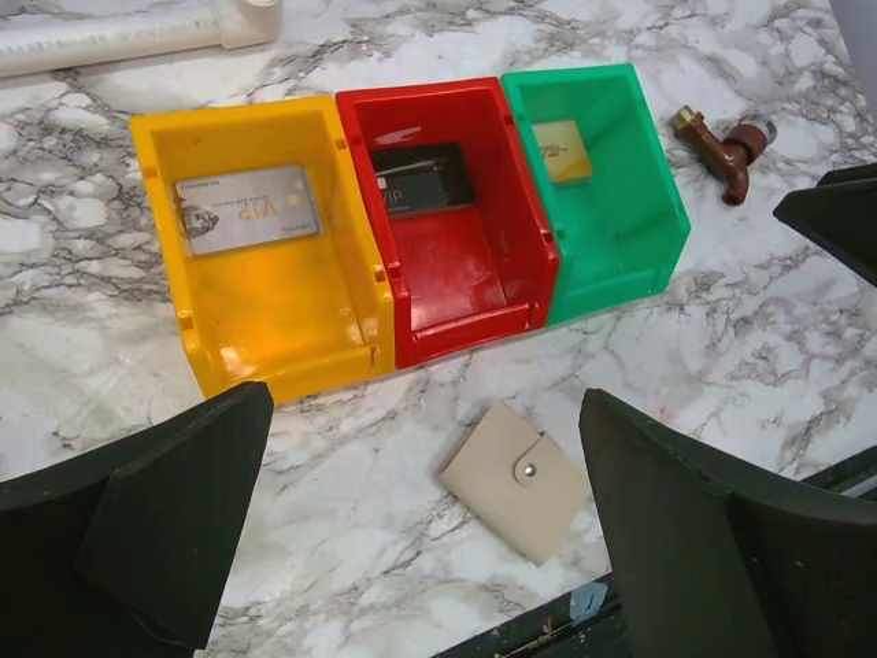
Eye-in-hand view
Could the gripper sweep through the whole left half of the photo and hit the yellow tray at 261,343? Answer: Yes
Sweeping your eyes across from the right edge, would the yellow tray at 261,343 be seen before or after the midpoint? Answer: After
